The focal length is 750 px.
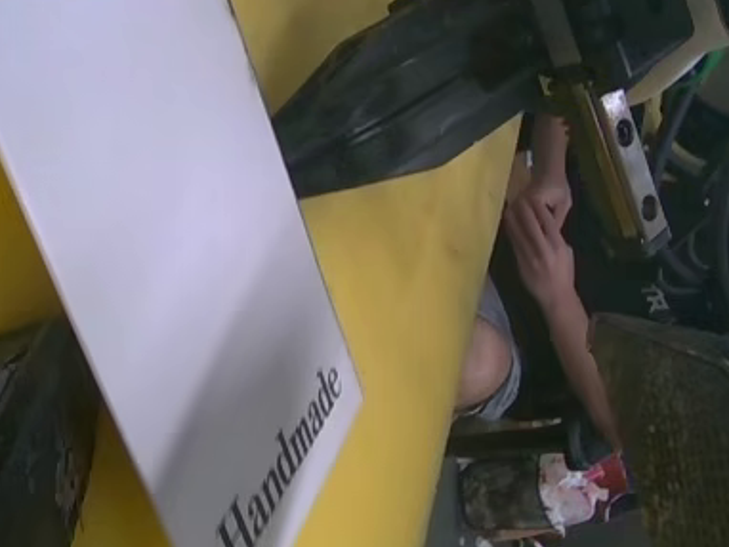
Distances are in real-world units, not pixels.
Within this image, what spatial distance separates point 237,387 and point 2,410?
38 millimetres

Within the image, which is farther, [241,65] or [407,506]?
[407,506]

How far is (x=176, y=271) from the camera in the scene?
0.296 feet

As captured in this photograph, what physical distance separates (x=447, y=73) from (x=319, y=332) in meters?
0.061

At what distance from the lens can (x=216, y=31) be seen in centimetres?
11.3

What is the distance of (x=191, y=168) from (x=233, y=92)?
0.069 feet

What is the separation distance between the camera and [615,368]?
9.8cm

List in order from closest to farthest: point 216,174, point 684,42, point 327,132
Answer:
1. point 216,174
2. point 327,132
3. point 684,42

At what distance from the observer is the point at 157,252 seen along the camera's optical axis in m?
0.088

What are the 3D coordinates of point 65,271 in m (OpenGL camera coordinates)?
(-0.031, 0.000, -0.075)

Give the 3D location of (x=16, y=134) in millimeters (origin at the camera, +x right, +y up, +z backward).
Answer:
(-35, 14, -73)

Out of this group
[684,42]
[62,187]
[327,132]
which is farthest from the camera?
[684,42]

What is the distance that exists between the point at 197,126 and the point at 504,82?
0.082 metres

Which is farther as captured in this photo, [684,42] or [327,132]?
[684,42]

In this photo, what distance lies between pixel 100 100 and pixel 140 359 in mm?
30

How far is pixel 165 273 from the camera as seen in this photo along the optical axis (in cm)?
8.8

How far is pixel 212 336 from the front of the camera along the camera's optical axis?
95mm

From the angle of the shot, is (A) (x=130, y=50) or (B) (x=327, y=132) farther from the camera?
(B) (x=327, y=132)

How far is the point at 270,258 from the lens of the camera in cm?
11.4

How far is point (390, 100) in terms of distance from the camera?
0.474ft

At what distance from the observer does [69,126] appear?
0.258ft

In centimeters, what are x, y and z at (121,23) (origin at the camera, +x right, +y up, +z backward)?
(-3.0, 3.1, -9.1)

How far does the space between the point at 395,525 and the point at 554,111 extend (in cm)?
9.9
